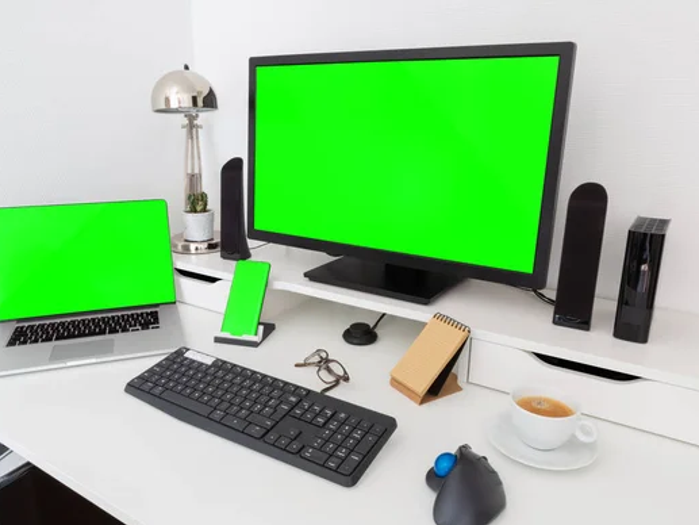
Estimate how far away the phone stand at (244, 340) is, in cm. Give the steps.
Endpoints: (214, 342), (275, 326)
Actual span ≈ 11.9 cm
Span in pixels = √((275 − 214)² + (342 − 326)²) = 63 px
Focal length ≈ 540 px
Distance from the camera = focal length × actual span ÷ span in pixels = 540 × 11.9 ÷ 63 = 102.0 cm
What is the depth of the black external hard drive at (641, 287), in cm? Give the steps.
Endpoints: (650, 217), (628, 341)
Actual span ≈ 18.4 cm
Span in pixels = √((650 − 628)² + (341 − 217)²) = 126 px
Distance from the camera = focal length × actual span ÷ span in pixels = 540 × 18.4 ÷ 126 = 78.9 cm
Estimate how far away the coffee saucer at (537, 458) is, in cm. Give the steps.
Endpoints: (487, 432), (597, 456)
Actual span ≈ 14.5 cm
Span in pixels = √((597 − 487)² + (456 − 432)²) = 113 px
Distance from the camera = focal length × actual span ÷ span in pixels = 540 × 14.5 ÷ 113 = 69.3 cm
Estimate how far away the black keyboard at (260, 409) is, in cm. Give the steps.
Endpoints: (137, 375), (376, 455)
Actual span ≈ 35.5 cm
Span in pixels = √((376 − 137)² + (455 − 375)²) = 252 px
Distance from the camera = focal length × actual span ÷ span in pixels = 540 × 35.5 ÷ 252 = 76.1 cm
